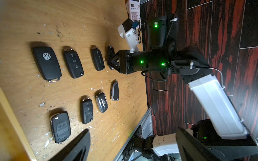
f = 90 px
To point right at the key at pixel 110,50, I need to shift 0.08 m left and 0.03 m up.
